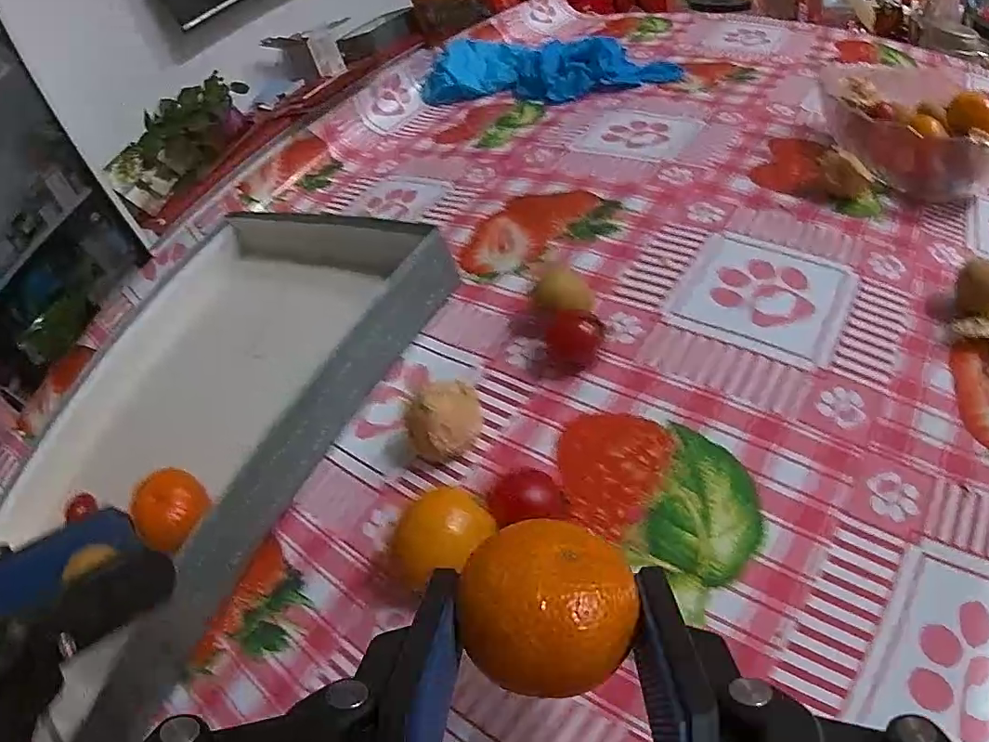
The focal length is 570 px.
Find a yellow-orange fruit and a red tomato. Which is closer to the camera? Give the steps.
Yellow-orange fruit: at (441, 535), depth ≈ 16.9 cm
Red tomato: at (574, 338), depth ≈ 22.0 cm
Compare the depths: 16.9 < 22.0
Closer to the camera: yellow-orange fruit
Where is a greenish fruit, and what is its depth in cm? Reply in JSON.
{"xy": [562, 289], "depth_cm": 23.0}
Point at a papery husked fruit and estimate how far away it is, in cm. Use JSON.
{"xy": [446, 419], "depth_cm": 20.4}
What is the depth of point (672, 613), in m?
0.102
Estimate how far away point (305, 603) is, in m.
0.198
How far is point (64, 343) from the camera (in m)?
1.102
